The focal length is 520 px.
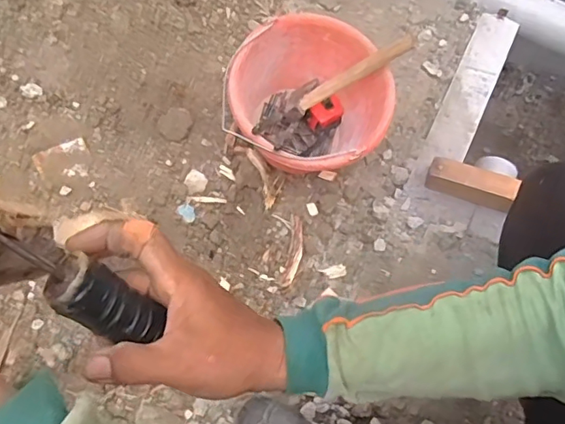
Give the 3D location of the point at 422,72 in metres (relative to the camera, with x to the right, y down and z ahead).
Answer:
(0.256, -0.252, 0.960)

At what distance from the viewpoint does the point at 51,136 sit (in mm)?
775

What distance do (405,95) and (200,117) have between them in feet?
1.21

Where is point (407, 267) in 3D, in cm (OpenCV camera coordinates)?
(20.5, 9.1, 84.5)

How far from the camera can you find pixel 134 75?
0.86 meters

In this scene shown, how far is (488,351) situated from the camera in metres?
0.36

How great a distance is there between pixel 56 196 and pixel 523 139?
7.626 feet

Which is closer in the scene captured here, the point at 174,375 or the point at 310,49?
the point at 174,375

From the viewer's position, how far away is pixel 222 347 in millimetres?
329

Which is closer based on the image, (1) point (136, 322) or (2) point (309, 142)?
(1) point (136, 322)

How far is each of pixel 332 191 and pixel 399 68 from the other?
270 mm

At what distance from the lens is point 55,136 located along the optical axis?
778 millimetres

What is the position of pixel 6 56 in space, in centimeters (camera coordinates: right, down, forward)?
(-41.5, -23.3, 80.7)

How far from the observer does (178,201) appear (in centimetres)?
83.8

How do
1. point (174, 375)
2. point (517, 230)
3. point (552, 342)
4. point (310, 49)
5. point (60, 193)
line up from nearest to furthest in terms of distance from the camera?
point (174, 375) → point (552, 342) → point (517, 230) → point (60, 193) → point (310, 49)

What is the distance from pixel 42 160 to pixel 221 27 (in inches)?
16.22

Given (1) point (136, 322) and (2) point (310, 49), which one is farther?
(2) point (310, 49)

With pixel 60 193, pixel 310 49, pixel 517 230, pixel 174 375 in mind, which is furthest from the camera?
pixel 310 49

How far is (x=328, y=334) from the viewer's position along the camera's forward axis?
0.35 meters

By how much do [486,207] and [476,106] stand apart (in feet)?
0.63

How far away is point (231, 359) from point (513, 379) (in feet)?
0.66

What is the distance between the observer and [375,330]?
0.36 m

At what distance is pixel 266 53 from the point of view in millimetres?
827
